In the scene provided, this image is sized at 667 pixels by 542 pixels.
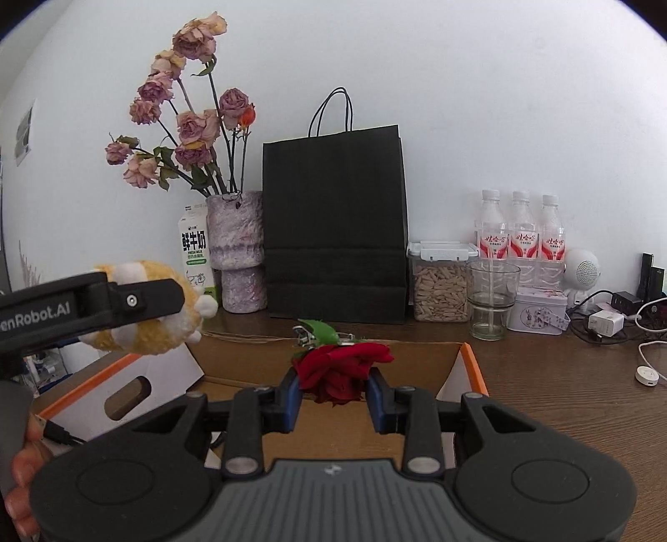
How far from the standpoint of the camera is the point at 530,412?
0.839 feet

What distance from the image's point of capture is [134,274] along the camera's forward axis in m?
0.14

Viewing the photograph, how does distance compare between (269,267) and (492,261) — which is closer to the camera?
(492,261)

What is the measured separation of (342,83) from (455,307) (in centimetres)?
48.8

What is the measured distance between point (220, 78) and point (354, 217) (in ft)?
1.71

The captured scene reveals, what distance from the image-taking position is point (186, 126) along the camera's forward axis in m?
0.41

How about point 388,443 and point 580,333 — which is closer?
point 388,443

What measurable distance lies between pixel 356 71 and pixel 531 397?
63.6 centimetres

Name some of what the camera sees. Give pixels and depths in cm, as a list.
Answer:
- box (471, 367): 22.7 cm
- black bag (334, 225): 50.3 cm
- vase (238, 254): 56.5 cm

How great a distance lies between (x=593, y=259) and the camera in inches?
16.62

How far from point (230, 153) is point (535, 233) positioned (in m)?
0.57

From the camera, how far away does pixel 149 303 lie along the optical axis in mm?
130

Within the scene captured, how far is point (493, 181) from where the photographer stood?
498mm

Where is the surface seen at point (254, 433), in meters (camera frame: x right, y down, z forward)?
(-0.019, 0.032, 0.069)

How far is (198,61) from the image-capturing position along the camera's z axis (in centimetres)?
56.9

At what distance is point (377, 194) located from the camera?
46.4 centimetres

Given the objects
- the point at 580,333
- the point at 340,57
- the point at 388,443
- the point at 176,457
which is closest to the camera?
the point at 176,457

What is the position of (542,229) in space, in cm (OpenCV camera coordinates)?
(38.1, -13.2, 46.5)
